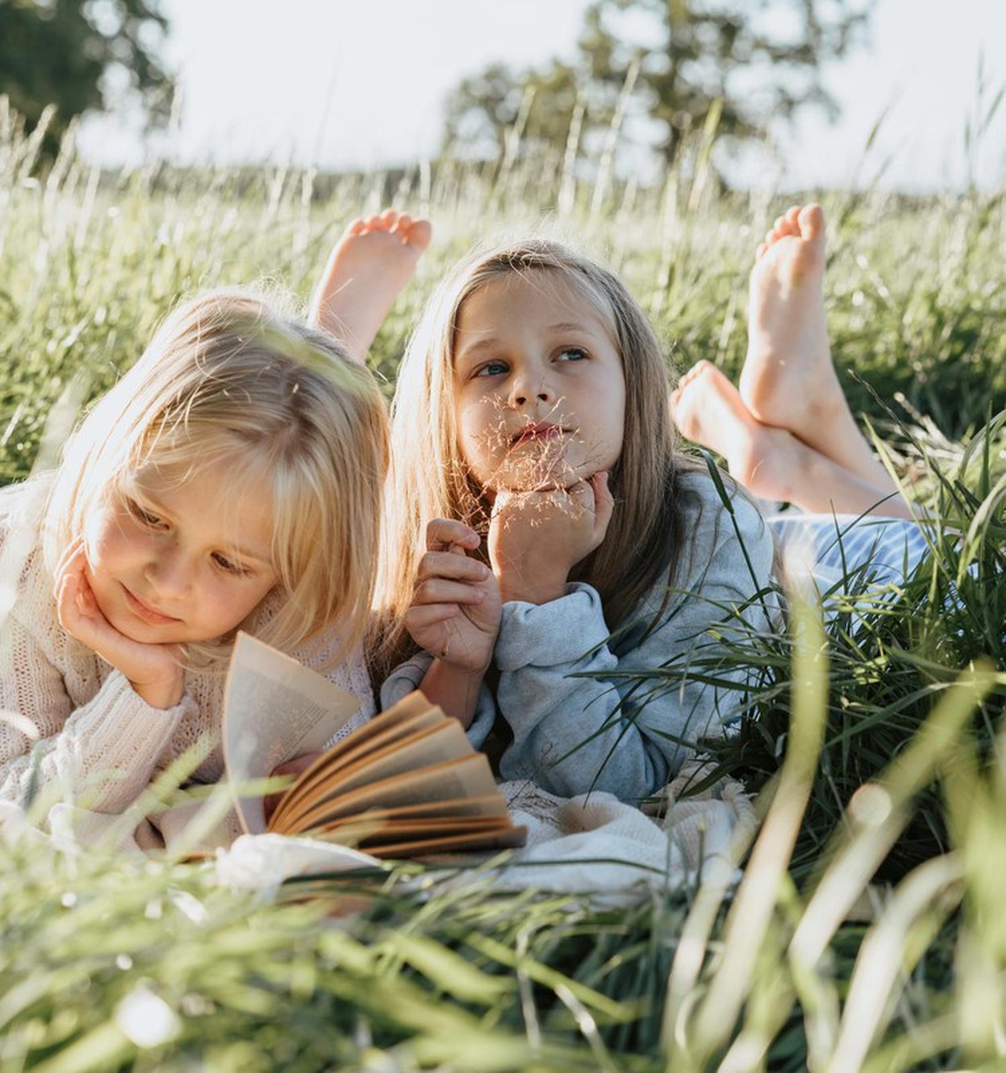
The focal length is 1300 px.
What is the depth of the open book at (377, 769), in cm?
150.0
